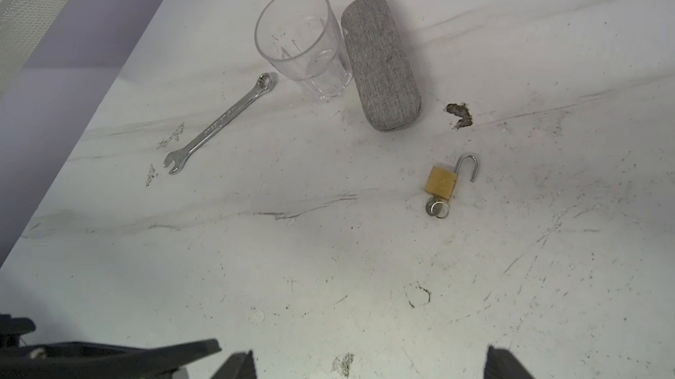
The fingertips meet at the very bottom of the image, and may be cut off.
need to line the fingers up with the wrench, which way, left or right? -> left
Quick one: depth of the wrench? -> 46 cm
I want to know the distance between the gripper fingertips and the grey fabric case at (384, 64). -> 31 cm
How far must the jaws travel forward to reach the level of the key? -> 22 cm
